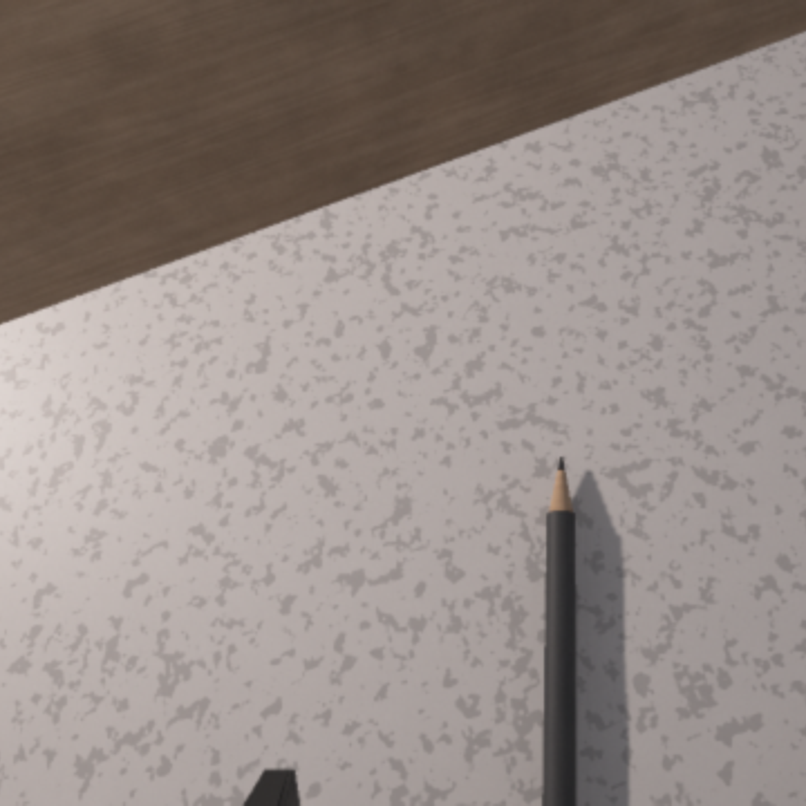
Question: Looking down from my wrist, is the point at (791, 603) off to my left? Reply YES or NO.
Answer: NO.

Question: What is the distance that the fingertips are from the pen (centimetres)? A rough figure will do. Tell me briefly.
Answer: The gap from the gripper tips to the pen is around 5 cm.

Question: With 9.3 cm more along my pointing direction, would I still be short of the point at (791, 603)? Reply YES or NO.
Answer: NO.

